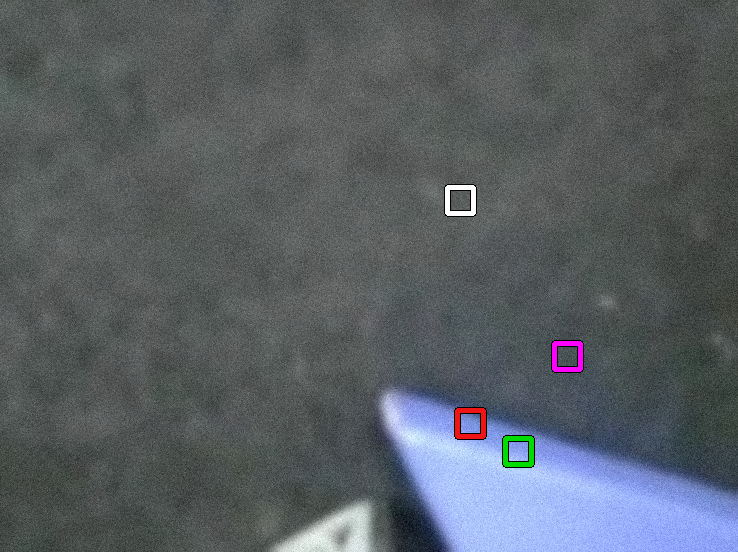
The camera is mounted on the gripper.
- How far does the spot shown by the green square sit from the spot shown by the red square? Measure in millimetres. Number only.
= 5
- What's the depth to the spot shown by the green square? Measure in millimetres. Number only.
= 104
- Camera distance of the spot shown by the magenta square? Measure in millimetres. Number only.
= 108
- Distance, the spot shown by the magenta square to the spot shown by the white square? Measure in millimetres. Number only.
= 19
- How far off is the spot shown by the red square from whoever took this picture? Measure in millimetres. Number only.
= 106
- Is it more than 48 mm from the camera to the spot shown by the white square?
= yep
